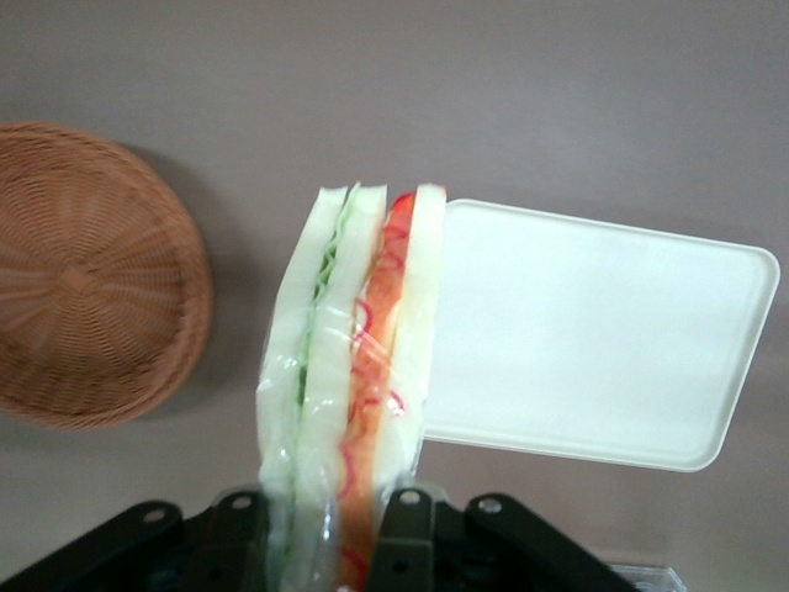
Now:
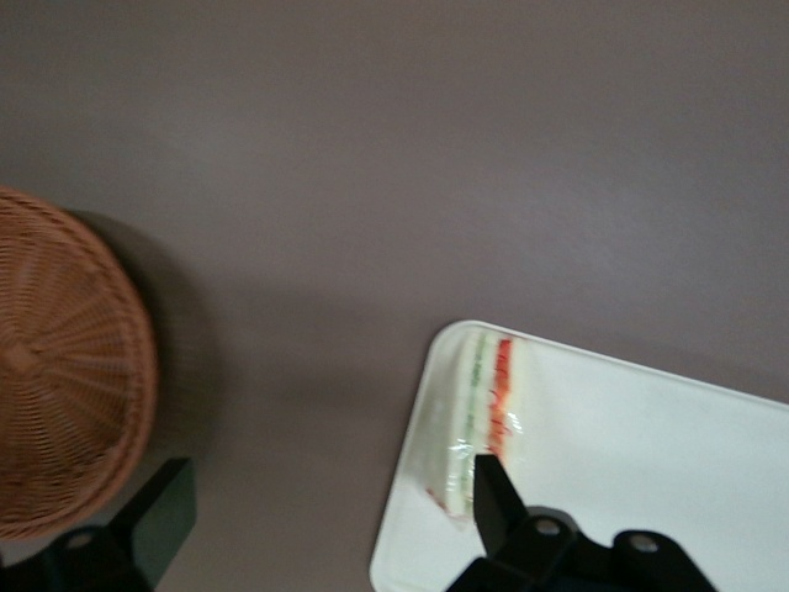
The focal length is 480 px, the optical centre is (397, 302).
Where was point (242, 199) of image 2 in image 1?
[255, 116]
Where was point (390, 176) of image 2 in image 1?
[382, 85]
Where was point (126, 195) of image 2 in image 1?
[148, 123]
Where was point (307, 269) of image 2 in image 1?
[319, 173]
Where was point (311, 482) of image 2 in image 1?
hidden
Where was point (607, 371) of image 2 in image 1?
[569, 231]
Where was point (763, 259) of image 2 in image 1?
[682, 128]
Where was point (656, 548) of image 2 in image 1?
on the gripper
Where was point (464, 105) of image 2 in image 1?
[438, 16]
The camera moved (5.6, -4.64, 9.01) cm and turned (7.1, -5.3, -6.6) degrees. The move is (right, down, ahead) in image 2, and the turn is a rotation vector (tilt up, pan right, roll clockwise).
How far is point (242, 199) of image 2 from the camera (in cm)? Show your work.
Same point in image 1: (255, 116)
Lens distortion: small
Without the rotation = (255, 116) rotated by (-7.1, 5.3, 6.6) degrees = (324, 173)
Disparity in x = 324 - 242 = 82 px
Pixels from centre = 324 - 397 = -73 px
Depth = (focal length * move right - pixels from centre * move ahead) / disparity = (480 * 5.6 - (-73) * 9.01) / 82 = (2688 - (-657.73)) / 82 = 3345.73 / 82 = 40.8 cm
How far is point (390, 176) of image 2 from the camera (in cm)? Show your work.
Same point in image 1: (382, 85)
Lens distortion: small
Without the rotation = (382, 85) rotated by (-7.1, 5.3, 6.6) degrees = (447, 155)
Disparity in x = 447 - 390 = 57 px
Pixels from centre = 447 - 397 = 50 px
Depth = (focal length * move right - pixels from centre * move ahead) / disparity = (480 * 5.6 - 50 * 9.01) / 57 = (2688 - 450.5) / 57 = 2237.5 / 57 = 39.3 cm
